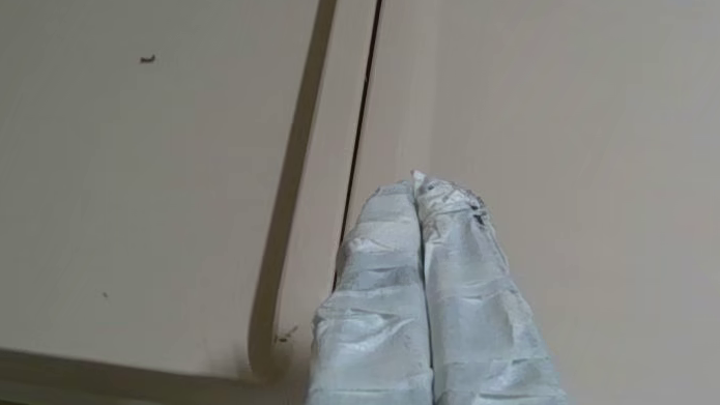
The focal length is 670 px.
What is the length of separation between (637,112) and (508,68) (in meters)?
0.050

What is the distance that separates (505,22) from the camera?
0.261 meters

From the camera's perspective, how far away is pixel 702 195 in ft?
0.744

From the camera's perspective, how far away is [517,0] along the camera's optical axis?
26.7 centimetres

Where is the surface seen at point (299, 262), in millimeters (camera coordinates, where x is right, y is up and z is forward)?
(-19, -19, 205)

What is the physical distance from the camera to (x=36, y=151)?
0.750 ft

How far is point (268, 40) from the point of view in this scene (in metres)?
0.256

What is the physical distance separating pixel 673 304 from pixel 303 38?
16.3cm

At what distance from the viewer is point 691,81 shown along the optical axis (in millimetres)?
251

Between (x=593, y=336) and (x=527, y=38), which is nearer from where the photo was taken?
(x=593, y=336)

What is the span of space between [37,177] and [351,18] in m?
0.127

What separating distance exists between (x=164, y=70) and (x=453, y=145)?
4.35 inches

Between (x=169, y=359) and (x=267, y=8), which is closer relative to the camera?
(x=169, y=359)

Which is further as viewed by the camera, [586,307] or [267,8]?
[267,8]

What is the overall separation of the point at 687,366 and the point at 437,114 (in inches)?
4.59

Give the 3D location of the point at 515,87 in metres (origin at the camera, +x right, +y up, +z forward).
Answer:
(0.057, 0.043, 0.246)

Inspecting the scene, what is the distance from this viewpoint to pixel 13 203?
219 millimetres

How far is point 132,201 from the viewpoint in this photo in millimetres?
220

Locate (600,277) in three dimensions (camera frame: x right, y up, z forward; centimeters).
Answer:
(7.7, -2.4, 21.0)

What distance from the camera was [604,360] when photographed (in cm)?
19.6

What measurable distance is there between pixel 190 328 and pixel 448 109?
11.8 centimetres
